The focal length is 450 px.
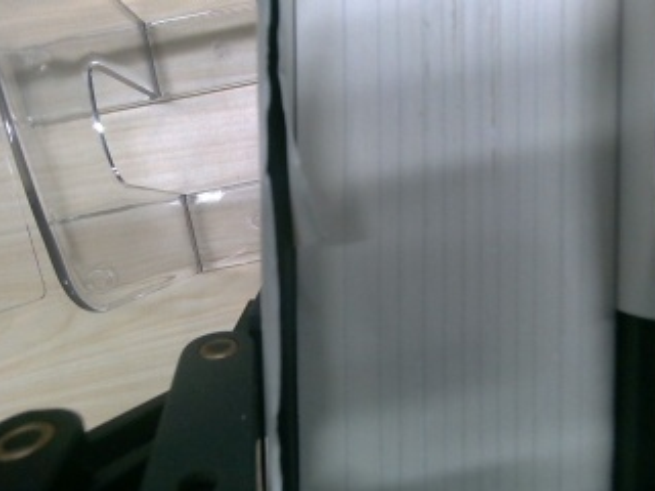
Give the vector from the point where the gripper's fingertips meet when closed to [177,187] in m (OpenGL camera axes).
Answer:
(-0.104, 0.041, -0.149)

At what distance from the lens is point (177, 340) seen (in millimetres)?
270

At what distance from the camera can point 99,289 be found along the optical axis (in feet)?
0.878

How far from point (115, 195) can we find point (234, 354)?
0.715ft

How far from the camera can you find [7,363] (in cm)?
27.3

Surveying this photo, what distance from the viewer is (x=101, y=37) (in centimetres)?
25.3

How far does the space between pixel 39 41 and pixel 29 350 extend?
0.572 ft

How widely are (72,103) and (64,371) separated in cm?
15.5

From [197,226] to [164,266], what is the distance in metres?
0.031

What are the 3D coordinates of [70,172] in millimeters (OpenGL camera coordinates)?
(-144, 41, -261)

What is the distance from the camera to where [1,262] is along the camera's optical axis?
0.874ft

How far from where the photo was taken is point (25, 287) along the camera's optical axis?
10.55 inches

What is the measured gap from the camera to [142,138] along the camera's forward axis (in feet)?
0.847

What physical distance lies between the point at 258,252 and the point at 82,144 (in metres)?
0.114

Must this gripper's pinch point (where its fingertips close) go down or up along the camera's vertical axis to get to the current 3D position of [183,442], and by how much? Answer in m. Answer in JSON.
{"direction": "down", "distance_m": 0.017}

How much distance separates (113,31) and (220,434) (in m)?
0.261

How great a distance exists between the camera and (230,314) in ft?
0.881

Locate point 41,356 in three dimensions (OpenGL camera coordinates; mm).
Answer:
(-166, -65, -272)

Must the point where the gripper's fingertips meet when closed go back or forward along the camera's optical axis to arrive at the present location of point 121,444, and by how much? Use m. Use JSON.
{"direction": "back", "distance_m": 0.046}

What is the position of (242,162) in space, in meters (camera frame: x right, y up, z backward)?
(-0.048, 0.047, -0.259)

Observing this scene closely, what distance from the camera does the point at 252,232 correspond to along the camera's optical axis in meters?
0.264

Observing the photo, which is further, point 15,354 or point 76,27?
point 15,354

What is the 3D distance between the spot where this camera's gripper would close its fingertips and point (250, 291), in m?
0.169
